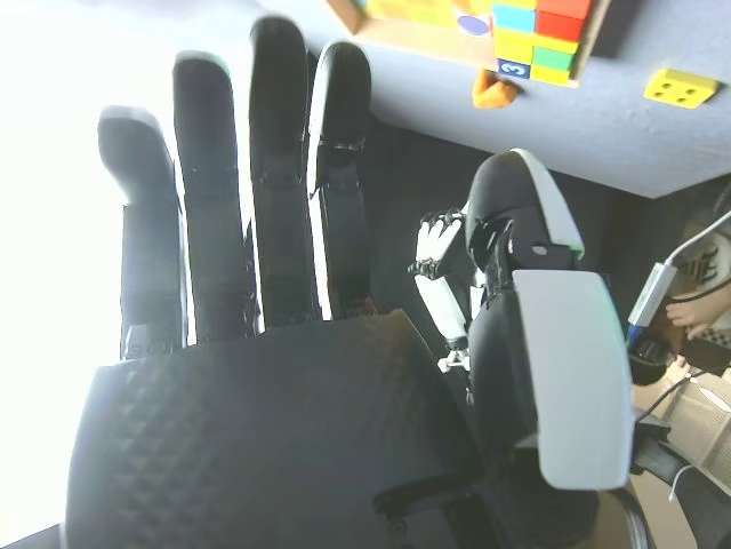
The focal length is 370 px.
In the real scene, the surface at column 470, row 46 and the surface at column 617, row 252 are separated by 859 millimetres, point to point.
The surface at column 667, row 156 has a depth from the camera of 441 millimetres.
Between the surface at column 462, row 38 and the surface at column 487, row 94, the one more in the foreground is the surface at column 462, row 38.
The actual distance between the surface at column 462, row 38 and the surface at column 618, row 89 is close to 160 millimetres.
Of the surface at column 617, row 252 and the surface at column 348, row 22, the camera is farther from the surface at column 617, row 252.
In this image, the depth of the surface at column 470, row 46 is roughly 329 millimetres.
